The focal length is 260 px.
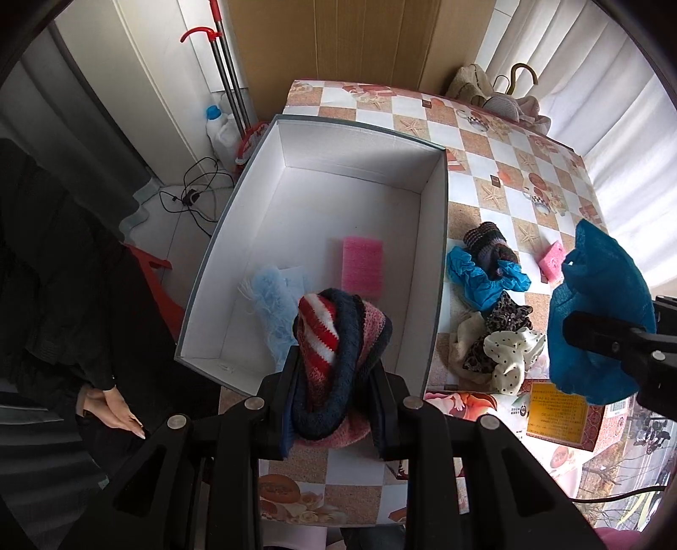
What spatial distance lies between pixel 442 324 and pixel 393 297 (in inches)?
2.74

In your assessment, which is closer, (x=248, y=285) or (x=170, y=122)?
(x=248, y=285)

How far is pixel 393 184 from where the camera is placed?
33.3 cm

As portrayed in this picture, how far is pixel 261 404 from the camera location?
0.077 m

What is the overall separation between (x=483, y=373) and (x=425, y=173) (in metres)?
0.252

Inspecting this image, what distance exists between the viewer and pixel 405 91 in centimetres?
39.9

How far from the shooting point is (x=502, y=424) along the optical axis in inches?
2.41

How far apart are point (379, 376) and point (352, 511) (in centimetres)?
26.3

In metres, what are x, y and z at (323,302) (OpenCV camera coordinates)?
(-0.003, 0.006, 0.106)

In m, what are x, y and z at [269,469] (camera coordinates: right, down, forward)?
(-0.071, 0.207, 0.239)

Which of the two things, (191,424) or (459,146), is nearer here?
(191,424)

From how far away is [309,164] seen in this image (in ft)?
1.096

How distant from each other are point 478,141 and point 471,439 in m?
0.512

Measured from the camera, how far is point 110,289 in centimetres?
36.3

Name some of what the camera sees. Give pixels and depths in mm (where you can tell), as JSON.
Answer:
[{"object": "grey box", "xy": [438, 271], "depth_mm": 213}, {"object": "yellow-labelled packet", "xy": [559, 413]}, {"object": "pink sponge", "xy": [363, 268], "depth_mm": 285}]

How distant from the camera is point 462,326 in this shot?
10.62 inches

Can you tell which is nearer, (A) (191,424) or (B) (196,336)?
(A) (191,424)

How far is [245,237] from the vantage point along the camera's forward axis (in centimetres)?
28.0
